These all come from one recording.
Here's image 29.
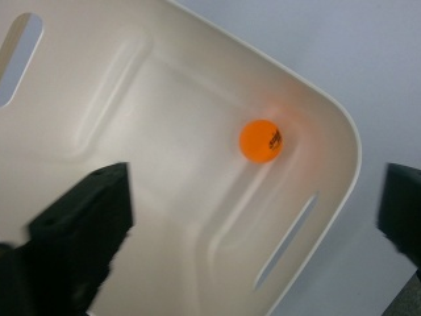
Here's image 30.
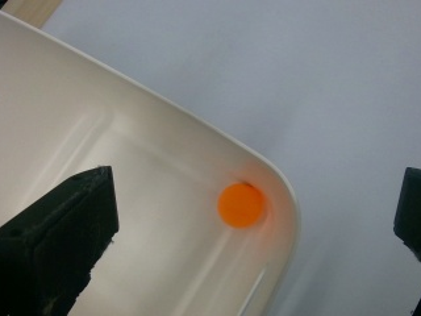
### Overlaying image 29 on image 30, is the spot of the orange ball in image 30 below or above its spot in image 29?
Below

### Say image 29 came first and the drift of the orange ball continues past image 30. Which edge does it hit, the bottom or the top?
The bottom

